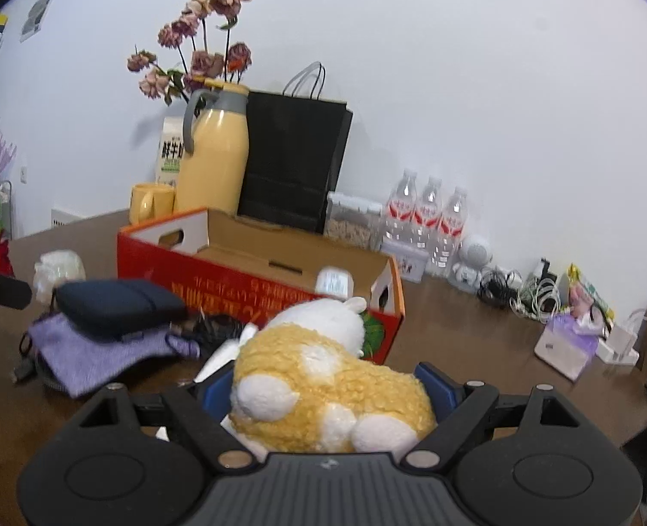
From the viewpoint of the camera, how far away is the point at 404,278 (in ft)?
2.157

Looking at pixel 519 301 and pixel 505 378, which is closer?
pixel 505 378

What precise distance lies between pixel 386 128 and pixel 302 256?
0.414 meters

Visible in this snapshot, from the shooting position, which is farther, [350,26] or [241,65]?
[350,26]

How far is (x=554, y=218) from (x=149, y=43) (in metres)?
1.342

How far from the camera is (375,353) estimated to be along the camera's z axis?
0.982ft

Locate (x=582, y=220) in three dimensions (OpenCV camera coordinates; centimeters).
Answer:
(68.6, -13.2, 64.1)

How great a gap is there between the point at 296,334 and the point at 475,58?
2.729 feet

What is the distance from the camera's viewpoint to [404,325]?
43.8 centimetres

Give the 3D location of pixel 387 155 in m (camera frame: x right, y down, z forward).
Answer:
(0.153, -0.261, 0.732)

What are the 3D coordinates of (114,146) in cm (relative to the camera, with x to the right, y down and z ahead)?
(-72.7, -42.3, 89.0)

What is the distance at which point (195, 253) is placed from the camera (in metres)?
0.501

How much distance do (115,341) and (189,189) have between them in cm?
44.3

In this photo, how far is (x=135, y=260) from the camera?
31.7 centimetres

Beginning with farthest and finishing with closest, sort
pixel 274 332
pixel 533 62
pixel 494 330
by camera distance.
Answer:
pixel 533 62 > pixel 494 330 > pixel 274 332

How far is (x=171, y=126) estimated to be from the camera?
0.651 metres

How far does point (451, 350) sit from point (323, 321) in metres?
0.314

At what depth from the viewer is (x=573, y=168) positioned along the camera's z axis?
0.618 metres

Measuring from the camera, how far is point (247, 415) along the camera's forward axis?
0.098 meters

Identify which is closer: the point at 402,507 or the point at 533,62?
the point at 402,507

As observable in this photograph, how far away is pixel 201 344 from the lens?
266 mm

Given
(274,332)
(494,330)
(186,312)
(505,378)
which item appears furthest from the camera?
(494,330)

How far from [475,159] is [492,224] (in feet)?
0.542
